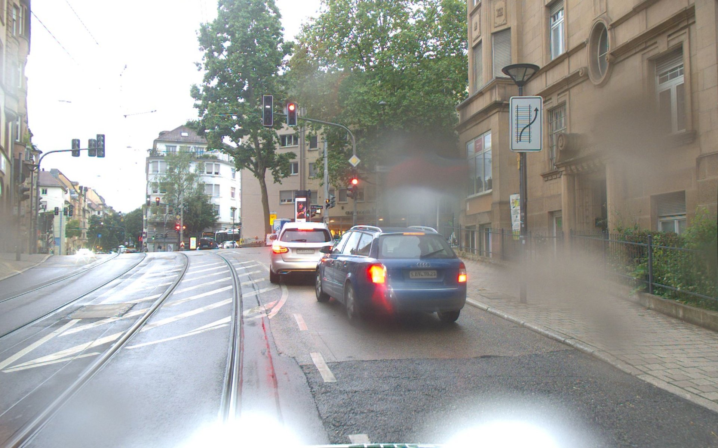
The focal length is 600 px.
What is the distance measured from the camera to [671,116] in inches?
581

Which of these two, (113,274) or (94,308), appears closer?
(94,308)

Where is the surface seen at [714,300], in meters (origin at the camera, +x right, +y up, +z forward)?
(5.26, -1.15, 9.07)

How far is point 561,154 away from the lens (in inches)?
692

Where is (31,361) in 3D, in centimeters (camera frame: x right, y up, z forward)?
(-380, -154, 689)

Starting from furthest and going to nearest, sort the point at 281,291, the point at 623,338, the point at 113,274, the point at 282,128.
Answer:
1. the point at 282,128
2. the point at 113,274
3. the point at 281,291
4. the point at 623,338

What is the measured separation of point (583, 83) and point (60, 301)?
48.2 ft

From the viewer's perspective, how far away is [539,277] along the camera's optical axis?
16200mm

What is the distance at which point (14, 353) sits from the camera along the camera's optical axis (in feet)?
23.7

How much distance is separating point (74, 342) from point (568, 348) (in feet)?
20.6

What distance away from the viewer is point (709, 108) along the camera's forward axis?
1141 cm

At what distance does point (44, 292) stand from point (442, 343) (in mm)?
10089

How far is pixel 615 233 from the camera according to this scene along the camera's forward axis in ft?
49.4

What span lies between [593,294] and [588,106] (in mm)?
7125

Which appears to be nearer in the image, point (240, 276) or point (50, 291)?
point (50, 291)

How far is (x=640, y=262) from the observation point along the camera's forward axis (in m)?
11.9

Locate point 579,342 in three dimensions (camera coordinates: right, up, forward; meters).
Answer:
(2.75, -1.49, 7.74)

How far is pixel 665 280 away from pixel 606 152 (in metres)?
5.46

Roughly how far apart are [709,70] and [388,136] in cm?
4433

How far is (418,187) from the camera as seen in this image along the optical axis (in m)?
60.4

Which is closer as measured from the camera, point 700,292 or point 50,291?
point 700,292

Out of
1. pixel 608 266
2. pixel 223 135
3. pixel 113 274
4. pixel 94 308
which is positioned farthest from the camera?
pixel 223 135

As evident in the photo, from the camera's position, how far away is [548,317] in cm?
966
